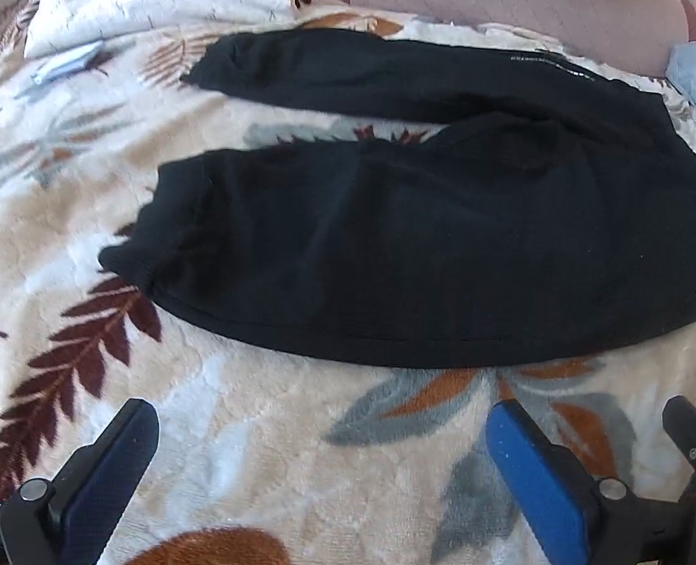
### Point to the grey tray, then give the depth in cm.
I can't spot any grey tray.

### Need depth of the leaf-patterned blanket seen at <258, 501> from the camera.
approximately 14.0 centimeters

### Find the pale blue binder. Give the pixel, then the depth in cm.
The camera can't see the pale blue binder from here.

